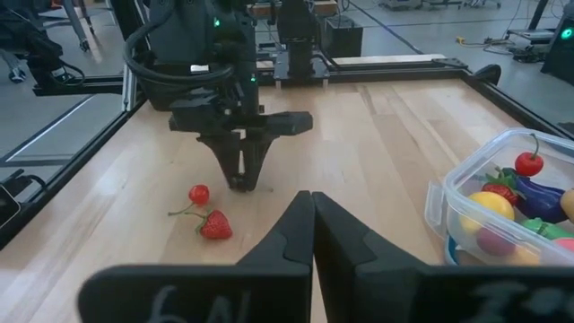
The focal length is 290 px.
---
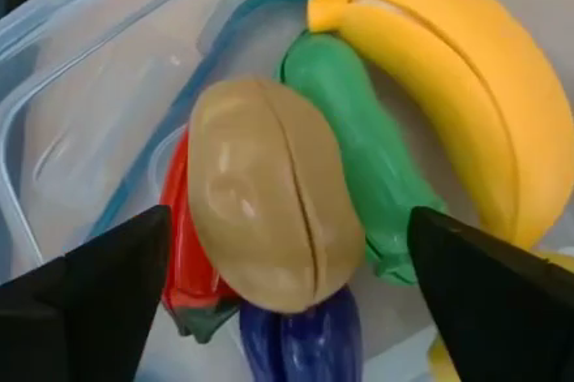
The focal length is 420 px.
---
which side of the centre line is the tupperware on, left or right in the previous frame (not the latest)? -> Right
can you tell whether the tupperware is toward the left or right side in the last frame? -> Left
